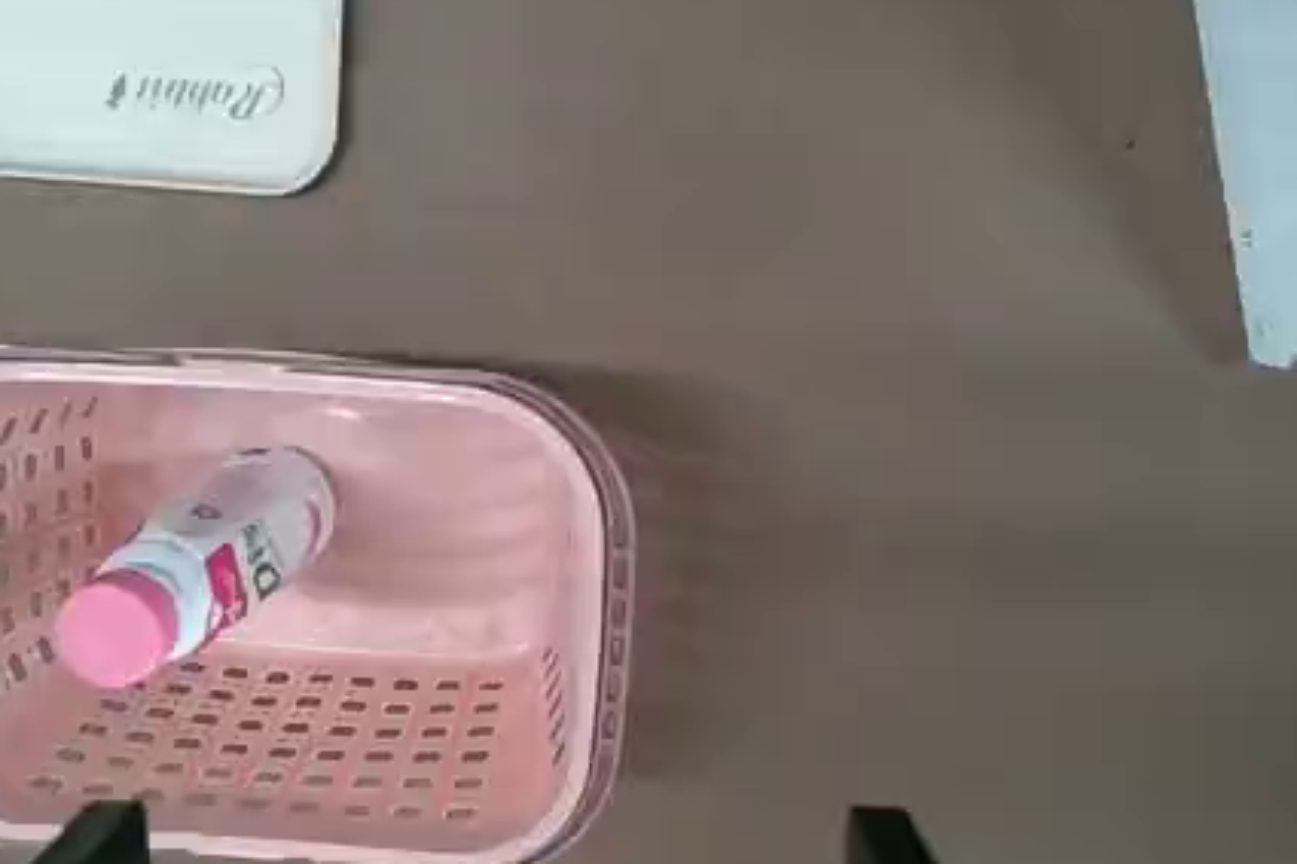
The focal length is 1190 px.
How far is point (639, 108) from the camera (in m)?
0.576
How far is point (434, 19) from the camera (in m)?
0.573
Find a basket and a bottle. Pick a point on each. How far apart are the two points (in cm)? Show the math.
Basket: at (245, 834), depth ~ 47.1 cm
Bottle: at (202, 572), depth ~ 45.0 cm
Gap in the image plane ~ 10.8 cm
Depth gap = 47.1 - 45.0 = 2.1 cm
Straight-line distance = sqrt(gap in the image plane**2 + depth gap**2) = sqrt(10.8**2 + 2.1**2) = 11.0 cm
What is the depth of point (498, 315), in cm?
59.6
